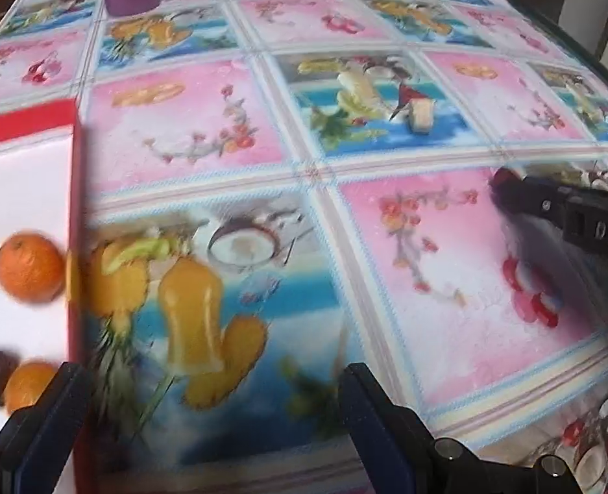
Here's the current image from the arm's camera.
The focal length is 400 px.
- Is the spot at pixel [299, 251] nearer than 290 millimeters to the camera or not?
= Yes
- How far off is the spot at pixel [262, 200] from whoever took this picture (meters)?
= 0.209
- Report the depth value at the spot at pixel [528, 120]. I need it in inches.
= 11.6
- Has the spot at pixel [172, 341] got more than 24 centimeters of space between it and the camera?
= No
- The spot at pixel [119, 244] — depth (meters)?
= 0.184
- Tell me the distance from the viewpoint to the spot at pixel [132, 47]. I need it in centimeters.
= 31.0
